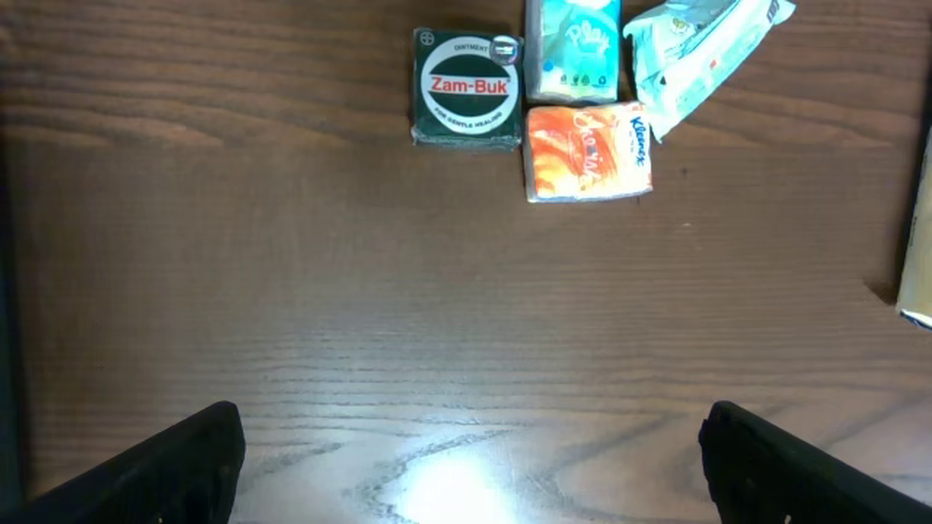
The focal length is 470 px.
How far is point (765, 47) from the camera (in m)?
0.318
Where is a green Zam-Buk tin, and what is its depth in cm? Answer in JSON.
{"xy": [468, 67], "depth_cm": 26.9}
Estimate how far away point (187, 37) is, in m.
0.272
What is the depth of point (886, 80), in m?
0.330
